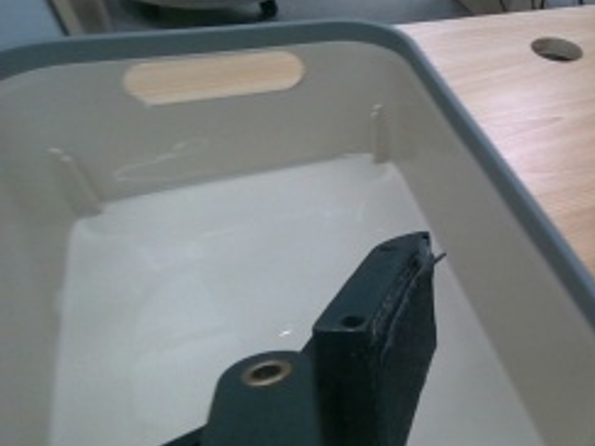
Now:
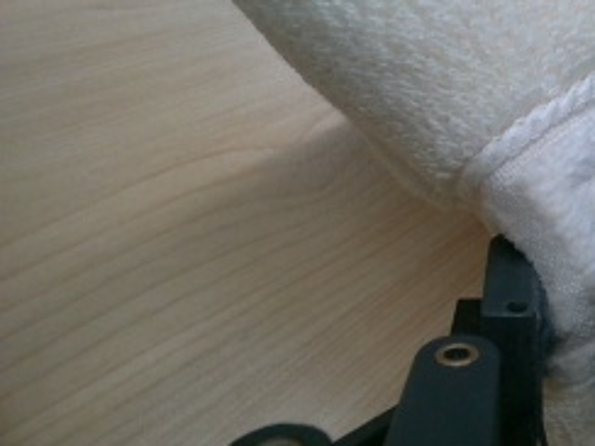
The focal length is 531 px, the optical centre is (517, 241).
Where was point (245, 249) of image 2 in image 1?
out of view
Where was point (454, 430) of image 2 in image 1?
on the gripper
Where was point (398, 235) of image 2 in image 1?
out of view
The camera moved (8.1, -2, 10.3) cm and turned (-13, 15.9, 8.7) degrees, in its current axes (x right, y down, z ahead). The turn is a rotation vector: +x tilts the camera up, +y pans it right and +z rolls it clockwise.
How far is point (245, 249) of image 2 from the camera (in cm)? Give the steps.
Match in image 1: out of view, so can't triangulate
Depth by eye ≈ 17.9 cm
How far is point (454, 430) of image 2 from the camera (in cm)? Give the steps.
Match in image 1: it moves with the camera, so can't triangulate
Depth by eye ≈ 5.6 cm
